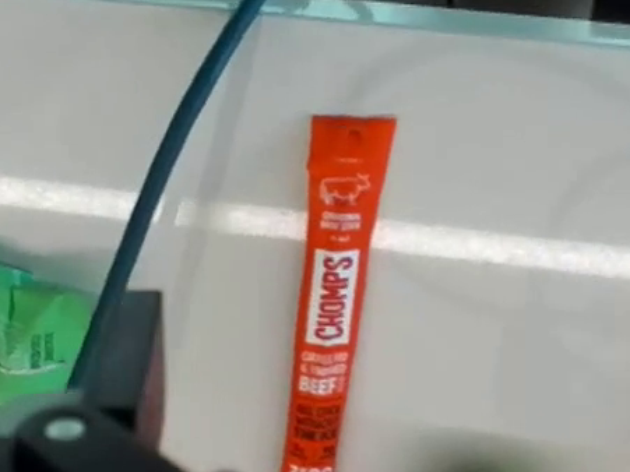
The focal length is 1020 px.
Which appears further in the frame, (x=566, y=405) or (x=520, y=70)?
(x=566, y=405)

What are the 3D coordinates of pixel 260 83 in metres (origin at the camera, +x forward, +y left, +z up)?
(0.419, 0.023, 0.063)

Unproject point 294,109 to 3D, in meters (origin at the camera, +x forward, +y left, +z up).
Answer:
(0.422, 0.009, 0.052)

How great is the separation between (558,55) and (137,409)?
1.041 ft

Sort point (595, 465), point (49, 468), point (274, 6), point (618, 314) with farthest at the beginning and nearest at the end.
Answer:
point (595, 465), point (618, 314), point (274, 6), point (49, 468)

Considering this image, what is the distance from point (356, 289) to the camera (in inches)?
17.52

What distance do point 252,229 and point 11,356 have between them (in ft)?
0.397

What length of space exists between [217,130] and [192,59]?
3.2cm

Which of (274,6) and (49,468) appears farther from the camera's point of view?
(274,6)

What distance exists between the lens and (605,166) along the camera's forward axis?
0.422 meters

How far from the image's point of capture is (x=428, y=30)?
0.406m

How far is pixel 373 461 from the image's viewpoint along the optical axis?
0.487m

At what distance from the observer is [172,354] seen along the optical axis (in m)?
0.472

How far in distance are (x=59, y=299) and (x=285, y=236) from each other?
10.2 cm

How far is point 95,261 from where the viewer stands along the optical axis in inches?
17.99

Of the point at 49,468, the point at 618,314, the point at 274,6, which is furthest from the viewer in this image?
the point at 618,314

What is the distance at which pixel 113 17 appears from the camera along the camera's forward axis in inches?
16.24

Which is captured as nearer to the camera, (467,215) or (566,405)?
(467,215)

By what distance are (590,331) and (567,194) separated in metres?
0.064

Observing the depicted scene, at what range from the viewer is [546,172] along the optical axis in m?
0.425

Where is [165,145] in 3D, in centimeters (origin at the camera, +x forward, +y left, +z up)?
(38.9, 5.8, 3.5)

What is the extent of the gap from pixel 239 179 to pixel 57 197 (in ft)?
0.270

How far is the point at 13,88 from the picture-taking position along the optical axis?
0.429 meters
